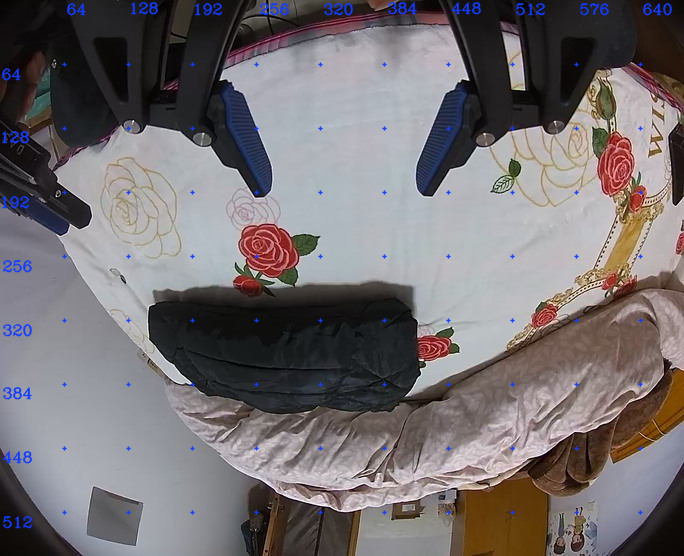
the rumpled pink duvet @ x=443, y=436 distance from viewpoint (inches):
17.8
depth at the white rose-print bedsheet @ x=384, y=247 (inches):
13.1
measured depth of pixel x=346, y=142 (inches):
10.0
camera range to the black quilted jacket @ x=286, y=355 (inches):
13.6
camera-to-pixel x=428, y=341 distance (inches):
17.6
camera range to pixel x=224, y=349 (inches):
14.1
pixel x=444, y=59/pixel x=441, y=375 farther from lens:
pixel x=441, y=375
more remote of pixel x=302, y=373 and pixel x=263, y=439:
pixel x=263, y=439
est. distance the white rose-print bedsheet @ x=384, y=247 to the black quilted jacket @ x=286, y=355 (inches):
7.9
